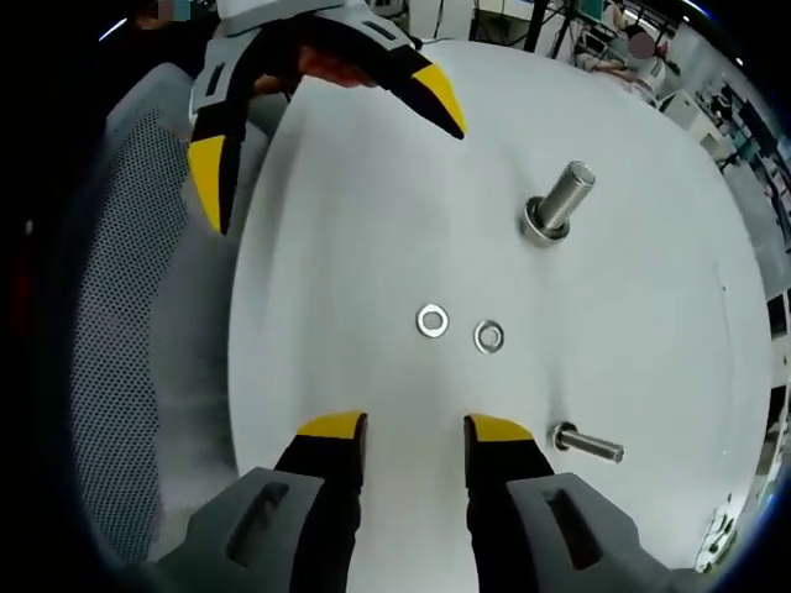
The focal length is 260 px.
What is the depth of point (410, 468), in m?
0.134
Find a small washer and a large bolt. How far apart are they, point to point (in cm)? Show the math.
Small washer: at (433, 309), depth: about 15.9 cm
Large bolt: at (566, 437), depth: about 12.1 cm
Difference across the image: about 11.2 cm
Depth difference = 15.9 - 12.1 = 3.8 cm
Total distance = sqrt(difference across the image^2 + depth difference^2) = sqrt(11.2^2 + 3.8^2) = 11.8 cm
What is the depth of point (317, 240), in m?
0.174
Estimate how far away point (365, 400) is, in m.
0.146
